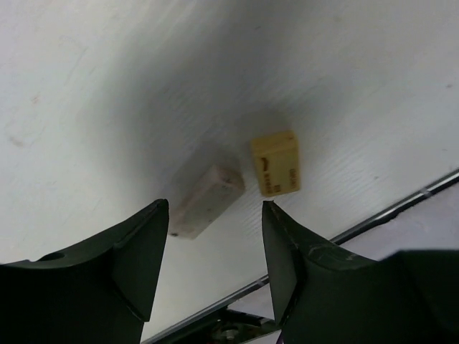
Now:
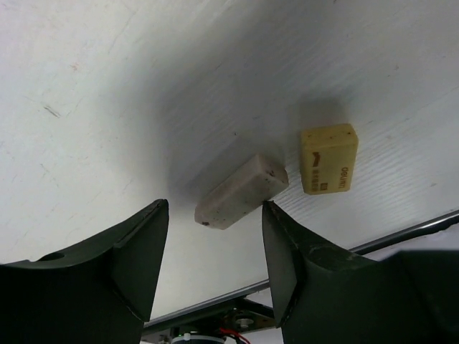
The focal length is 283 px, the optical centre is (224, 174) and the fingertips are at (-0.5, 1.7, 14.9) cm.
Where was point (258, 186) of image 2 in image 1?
[218, 194]
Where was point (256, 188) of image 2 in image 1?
[216, 196]
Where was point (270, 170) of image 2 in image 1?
[227, 178]
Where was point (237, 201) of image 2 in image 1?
[201, 210]
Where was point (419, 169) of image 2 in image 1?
[360, 165]
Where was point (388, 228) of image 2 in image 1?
[347, 222]
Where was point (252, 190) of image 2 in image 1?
[213, 198]
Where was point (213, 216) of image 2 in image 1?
[181, 227]
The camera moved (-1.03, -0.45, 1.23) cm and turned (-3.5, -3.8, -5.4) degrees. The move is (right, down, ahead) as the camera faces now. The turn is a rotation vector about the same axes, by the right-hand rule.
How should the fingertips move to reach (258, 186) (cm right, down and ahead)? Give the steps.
Match in image 1: (218, 194)
Lens distortion: small
Without the rotation = (218, 194) rotated by (3.5, 3.8, 5.4) degrees = (236, 177)
Disparity in x = 236 - 258 = -22 px
Pixels from centre = 236 - 224 = 12 px
Depth = (focal length * move right - pixels from centre * move ahead) / disparity = (283 * (-1.03) - 12 * 1.23) / (-22) = (-291.49 - 14.76) / (-22) = -306.25 / (-22) = 13.9 cm
Right of the camera = (x - centre x) * depth / focal length = (258 - 224) * 13.9 / 283 = 1.7 cm
Down from the camera = (y - centre y) * depth / focal length = (186 - 174) * 13.9 / 283 = 0.6 cm
Offset = (right, down, depth) - fingertips = (1.7, 0.6, 13.9) - (-0.5, 1.7, 14.9) = (2.2, -1.1, -1.0) cm
If I closed now, would that point be between the fingertips? maybe
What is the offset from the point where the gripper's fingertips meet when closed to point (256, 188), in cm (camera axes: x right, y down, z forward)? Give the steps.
Match in image 1: (216, 196)
Lens distortion: small
Without the rotation = (216, 196) rotated by (3.5, 3.8, 5.4) degrees = (234, 179)
Disparity in x = 234 - 256 = -22 px
Pixels from centre = 234 - 224 = 10 px
Depth = (focal length * move right - pixels from centre * move ahead) / disparity = (283 * (-1.03) - 10 * 1.23) / (-22) = (-291.49 - 12.3) / (-22) = -303.79 / (-22) = 13.8 cm
Right of the camera = (x - centre x) * depth / focal length = (256 - 224) * 13.8 / 283 = 1.6 cm
Down from the camera = (y - centre y) * depth / focal length = (188 - 174) * 13.8 / 283 = 0.7 cm
Offset = (right, down, depth) - fingertips = (1.6, 0.7, 13.8) - (-0.5, 1.7, 14.9) = (2.1, -1.0, -1.1) cm
If I closed now, would that point be between the fingertips? maybe
